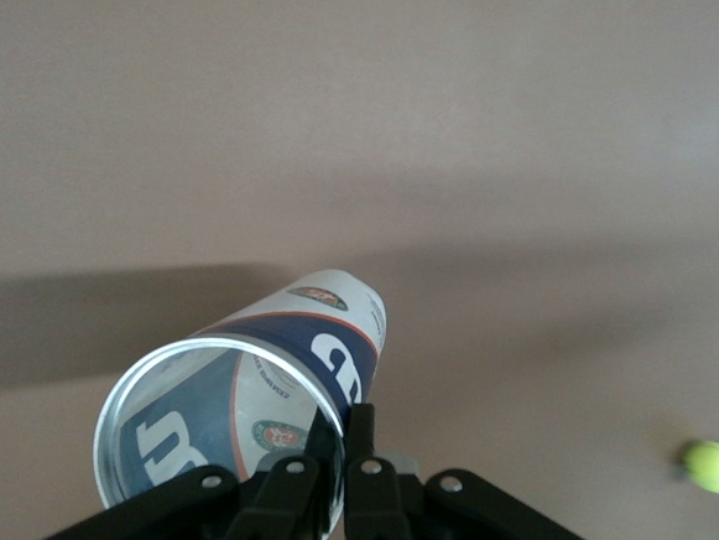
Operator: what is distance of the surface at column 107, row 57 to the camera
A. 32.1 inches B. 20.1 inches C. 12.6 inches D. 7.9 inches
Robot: C. 12.6 inches
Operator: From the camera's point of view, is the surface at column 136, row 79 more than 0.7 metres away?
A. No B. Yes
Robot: A. No
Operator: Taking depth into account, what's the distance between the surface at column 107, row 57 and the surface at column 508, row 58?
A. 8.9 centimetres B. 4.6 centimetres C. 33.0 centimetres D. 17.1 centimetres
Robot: C. 33.0 centimetres
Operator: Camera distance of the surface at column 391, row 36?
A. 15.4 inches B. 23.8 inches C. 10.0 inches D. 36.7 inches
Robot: A. 15.4 inches
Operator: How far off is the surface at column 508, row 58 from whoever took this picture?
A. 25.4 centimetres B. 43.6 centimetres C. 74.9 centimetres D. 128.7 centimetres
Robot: B. 43.6 centimetres
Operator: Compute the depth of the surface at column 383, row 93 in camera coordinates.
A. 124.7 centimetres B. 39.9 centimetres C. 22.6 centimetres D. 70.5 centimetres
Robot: B. 39.9 centimetres
